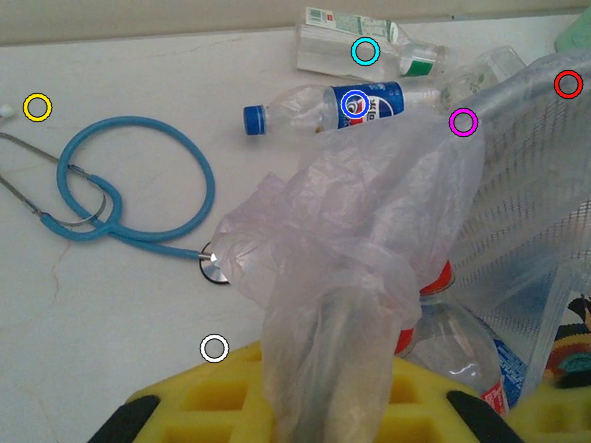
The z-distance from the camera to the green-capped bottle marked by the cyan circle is 43.1 cm.
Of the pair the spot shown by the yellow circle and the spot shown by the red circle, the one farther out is the spot shown by the yellow circle.
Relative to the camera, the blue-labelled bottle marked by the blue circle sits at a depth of 38.0 cm.
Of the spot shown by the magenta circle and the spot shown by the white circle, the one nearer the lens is the spot shown by the magenta circle.
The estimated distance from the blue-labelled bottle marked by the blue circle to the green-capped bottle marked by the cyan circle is 9.7 cm.
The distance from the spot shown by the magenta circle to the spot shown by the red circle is 4.2 cm.
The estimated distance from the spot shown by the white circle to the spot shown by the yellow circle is 32.4 cm.
